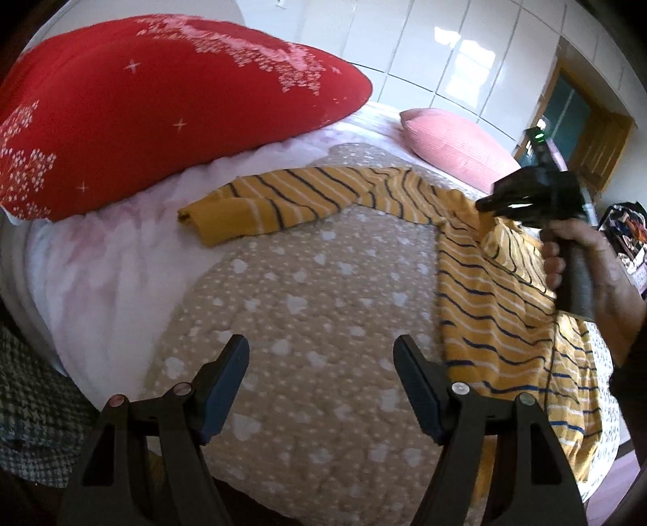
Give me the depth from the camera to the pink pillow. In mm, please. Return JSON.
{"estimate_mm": 485}

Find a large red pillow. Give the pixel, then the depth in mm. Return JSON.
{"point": [153, 109], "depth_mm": 173}

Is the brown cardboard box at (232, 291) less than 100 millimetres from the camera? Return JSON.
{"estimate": null}

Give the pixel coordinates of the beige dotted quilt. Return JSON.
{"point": [307, 291]}

